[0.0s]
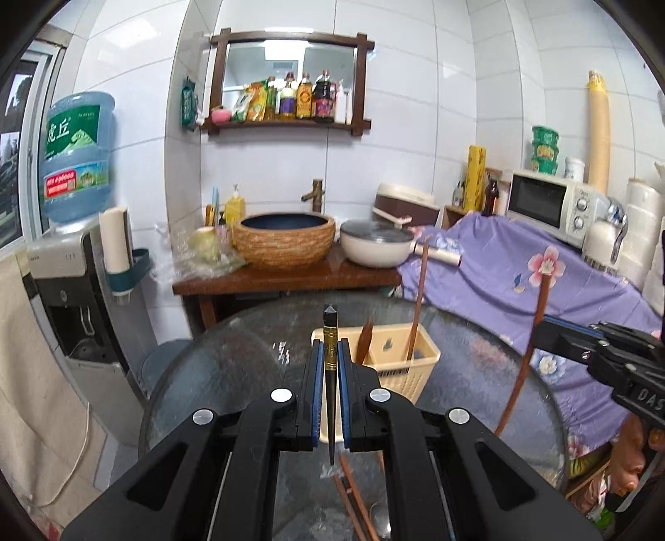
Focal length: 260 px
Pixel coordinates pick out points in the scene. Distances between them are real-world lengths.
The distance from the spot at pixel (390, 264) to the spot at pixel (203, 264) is six hundred fifty-seven millimetres.
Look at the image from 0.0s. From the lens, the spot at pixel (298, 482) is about two hundred fifty-one millimetres away.
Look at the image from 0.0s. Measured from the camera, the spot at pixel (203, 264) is seven hundred ninety-nine millimetres away.
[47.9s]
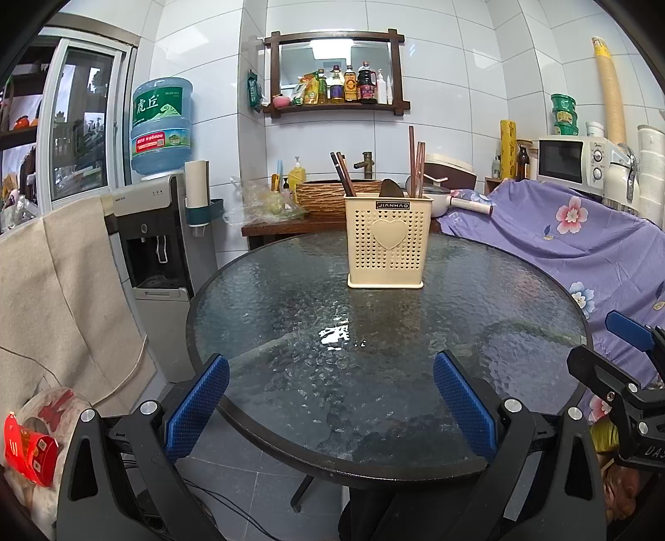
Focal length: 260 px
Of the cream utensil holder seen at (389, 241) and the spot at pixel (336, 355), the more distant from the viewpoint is the cream utensil holder seen at (389, 241).
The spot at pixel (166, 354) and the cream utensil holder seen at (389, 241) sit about one thousand eighty-nine millimetres from each other.
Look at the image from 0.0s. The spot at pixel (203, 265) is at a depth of seven hundred ninety-seven millimetres.
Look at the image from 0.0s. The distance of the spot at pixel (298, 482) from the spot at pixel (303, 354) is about two hundred sixty-seven millimetres.
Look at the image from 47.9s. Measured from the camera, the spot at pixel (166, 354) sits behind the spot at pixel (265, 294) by five hundred eighteen millimetres.
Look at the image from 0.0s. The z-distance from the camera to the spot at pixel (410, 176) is one thousand two hundred fourteen millimetres.
